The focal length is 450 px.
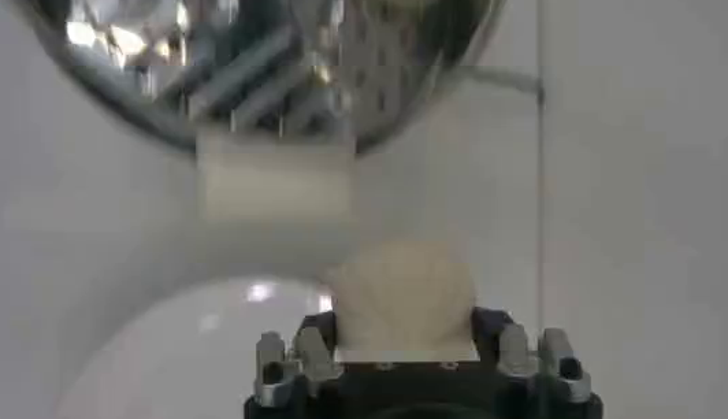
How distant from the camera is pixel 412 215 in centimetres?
47.7

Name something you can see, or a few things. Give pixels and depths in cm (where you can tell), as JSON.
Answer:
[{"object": "pot", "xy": [259, 51], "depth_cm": 30.2}, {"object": "bun", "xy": [400, 289]}, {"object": "plate", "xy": [175, 366], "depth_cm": 39.2}]

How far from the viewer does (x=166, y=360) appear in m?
0.389

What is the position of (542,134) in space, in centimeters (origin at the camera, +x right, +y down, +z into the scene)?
(21.6, -9.0, 53.0)

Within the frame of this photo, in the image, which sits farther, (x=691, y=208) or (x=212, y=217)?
(x=691, y=208)

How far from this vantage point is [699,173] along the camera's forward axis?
0.339 meters

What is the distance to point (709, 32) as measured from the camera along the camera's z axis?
342 mm

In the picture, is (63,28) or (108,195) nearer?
(63,28)

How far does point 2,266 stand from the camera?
0.378m

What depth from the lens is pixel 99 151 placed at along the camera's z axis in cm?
40.7

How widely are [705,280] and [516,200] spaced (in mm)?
212

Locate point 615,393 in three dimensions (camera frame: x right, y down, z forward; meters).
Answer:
(0.235, 0.172, 0.401)

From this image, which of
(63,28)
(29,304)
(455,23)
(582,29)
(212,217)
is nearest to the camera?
(212,217)

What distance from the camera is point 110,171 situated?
1.336 ft

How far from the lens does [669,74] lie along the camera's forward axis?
0.373 metres

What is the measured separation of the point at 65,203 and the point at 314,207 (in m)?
0.271

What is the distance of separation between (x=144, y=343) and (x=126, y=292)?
0.050 meters

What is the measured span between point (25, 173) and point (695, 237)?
0.557 meters
